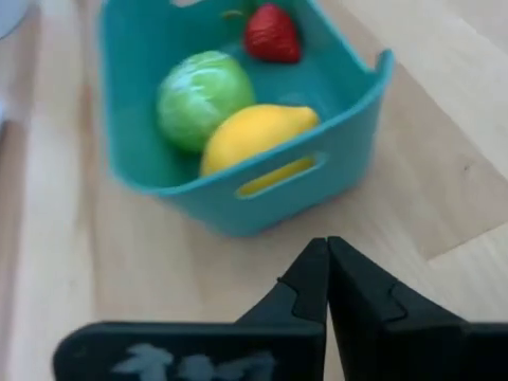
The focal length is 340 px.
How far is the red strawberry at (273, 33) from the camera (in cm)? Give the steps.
True size ≈ 3.0 cm
Opposite edges: (245, 33), (296, 33)
Size in pixels = 296 − 245 = 51 px
Depth = focal length × true size / size in pixels = 340 × 3.0 / 51 = 20.0 cm
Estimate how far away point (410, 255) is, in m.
0.138
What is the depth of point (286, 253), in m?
0.150
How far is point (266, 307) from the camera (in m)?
0.063
